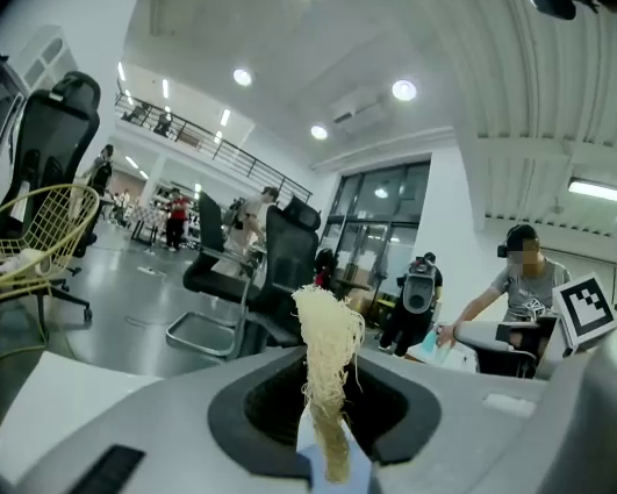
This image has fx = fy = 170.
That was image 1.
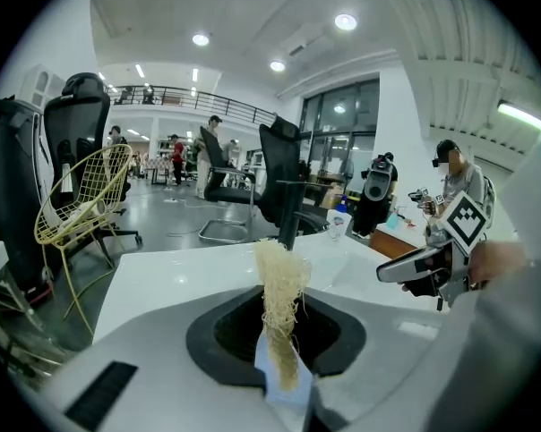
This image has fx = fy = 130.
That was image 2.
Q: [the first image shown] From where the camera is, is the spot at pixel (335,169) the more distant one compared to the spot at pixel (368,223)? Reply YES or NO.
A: YES.
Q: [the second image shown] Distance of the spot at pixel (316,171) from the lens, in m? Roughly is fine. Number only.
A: 4.2
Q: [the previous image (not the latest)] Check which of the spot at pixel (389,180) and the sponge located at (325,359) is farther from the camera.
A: spot at pixel (389,180)
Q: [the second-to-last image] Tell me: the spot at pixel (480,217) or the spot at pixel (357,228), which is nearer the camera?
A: spot at pixel (480,217)
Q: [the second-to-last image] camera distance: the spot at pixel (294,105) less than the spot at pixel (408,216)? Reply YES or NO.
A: NO.
